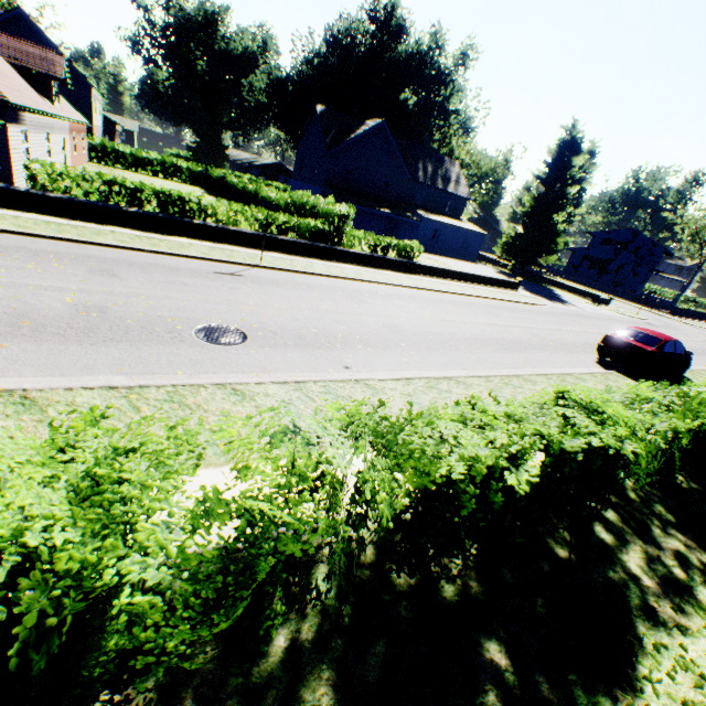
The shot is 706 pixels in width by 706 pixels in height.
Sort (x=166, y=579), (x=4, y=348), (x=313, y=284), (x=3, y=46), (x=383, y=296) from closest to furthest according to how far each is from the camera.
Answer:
(x=166, y=579), (x=4, y=348), (x=313, y=284), (x=383, y=296), (x=3, y=46)

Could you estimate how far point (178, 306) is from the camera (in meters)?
8.81

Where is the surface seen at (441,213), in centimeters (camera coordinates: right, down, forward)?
(1115, -1752, 4431)

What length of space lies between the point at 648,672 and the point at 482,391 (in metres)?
5.50

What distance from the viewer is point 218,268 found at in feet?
42.0

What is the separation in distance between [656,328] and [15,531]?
127 ft

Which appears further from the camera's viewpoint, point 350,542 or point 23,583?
point 350,542

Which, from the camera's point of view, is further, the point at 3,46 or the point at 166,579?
the point at 3,46

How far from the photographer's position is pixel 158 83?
62.7m

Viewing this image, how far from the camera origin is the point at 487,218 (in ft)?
240

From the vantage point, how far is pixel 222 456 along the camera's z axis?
458 centimetres

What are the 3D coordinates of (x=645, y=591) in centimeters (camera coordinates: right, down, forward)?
(369, 301, 445)

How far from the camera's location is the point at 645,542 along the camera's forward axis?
528 centimetres

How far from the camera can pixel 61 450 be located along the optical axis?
227 cm

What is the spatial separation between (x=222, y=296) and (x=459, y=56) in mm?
57472

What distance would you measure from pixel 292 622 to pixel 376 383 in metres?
4.82

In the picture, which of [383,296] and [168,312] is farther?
[383,296]

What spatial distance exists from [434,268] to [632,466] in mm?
19088

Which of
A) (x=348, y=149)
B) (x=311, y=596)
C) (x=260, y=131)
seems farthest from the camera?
(x=260, y=131)

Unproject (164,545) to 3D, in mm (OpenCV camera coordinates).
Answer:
(-906, 927, 1700)

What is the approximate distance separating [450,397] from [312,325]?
4286 millimetres

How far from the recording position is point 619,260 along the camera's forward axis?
171ft

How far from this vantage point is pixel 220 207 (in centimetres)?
1722
